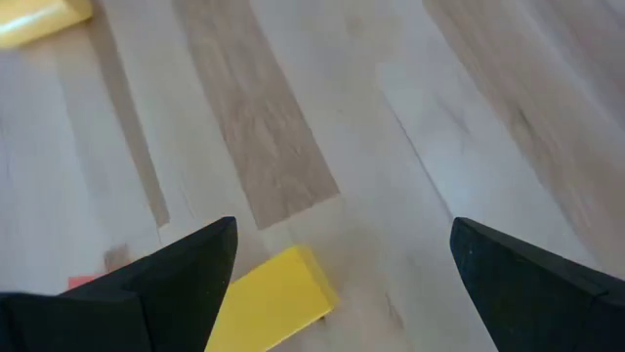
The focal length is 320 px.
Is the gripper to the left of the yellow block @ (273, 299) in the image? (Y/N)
N
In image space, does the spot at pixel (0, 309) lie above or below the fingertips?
below
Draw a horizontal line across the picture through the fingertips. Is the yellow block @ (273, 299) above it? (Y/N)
N
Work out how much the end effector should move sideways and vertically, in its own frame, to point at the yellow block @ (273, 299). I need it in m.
0.030 left, then 0.047 down
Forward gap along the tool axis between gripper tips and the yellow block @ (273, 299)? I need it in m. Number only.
0.019
